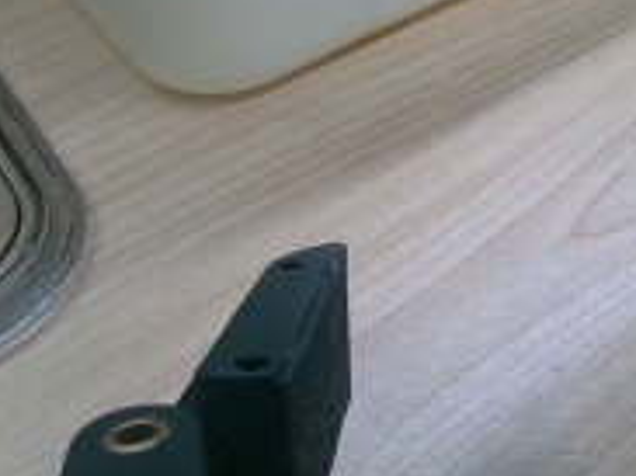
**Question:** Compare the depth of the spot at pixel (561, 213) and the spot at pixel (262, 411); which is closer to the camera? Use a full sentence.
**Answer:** Between the spot at pixel (262, 411) and the spot at pixel (561, 213), the nearer to the camera turns out to be the spot at pixel (262, 411).

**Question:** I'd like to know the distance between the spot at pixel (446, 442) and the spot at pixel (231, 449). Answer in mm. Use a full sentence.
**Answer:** The distance separating the spot at pixel (446, 442) and the spot at pixel (231, 449) is roughly 64 mm.

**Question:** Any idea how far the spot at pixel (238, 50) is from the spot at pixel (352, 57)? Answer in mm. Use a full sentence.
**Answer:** The Euclidean distance from the spot at pixel (238, 50) to the spot at pixel (352, 57) measures 35 mm.

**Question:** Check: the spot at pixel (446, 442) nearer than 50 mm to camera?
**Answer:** no

